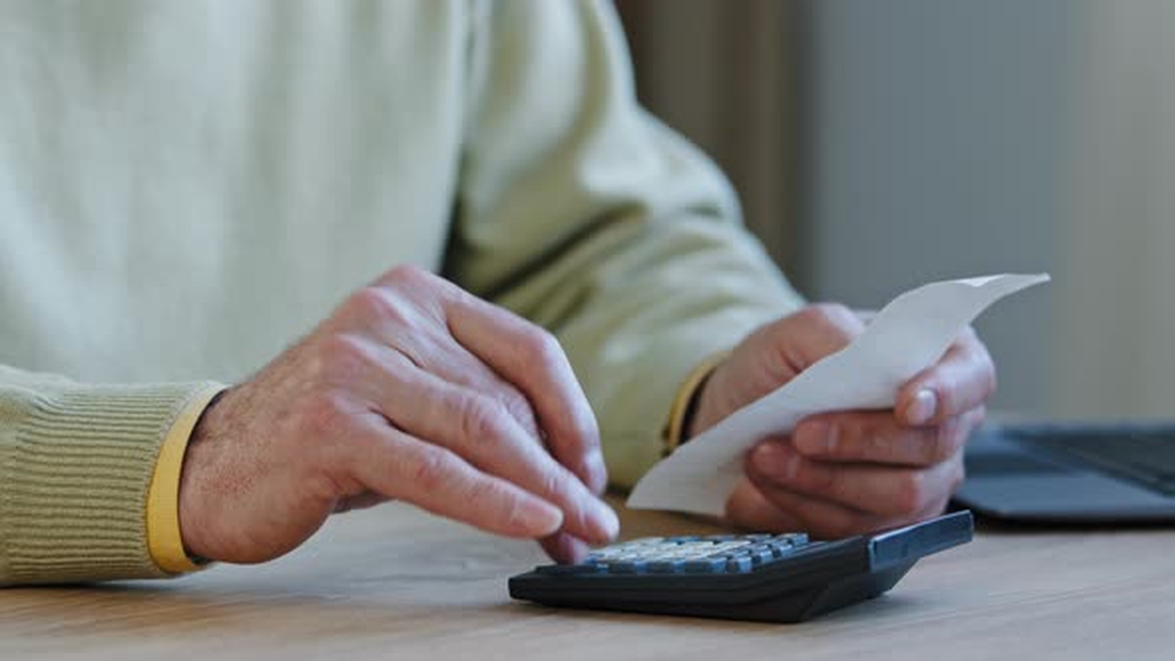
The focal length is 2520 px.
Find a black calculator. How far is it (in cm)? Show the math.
Position in the image: (741, 572)
Edges: (510, 592), (968, 540)
Span in the image = √((968 - 510)² + (592 - 540)²) = 461 px
True span ≈ 15.6 cm
Depth = focal length · true span / span in the image = 2520 · 15.6 / 461 = 85.3 cm
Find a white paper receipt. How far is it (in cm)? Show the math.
Position in the image: (827, 391)
Edges: (632, 506), (1046, 275)
Span in the image = √((1046 - 632)² + (506 - 275)²) = 474 px
True span ≈ 19.1 cm
Depth = focal length · true span / span in the image = 2520 · 19.1 / 474 = 101.5 cm
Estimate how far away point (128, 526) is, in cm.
91.1
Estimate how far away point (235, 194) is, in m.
1.34
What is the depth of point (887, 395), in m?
1.04
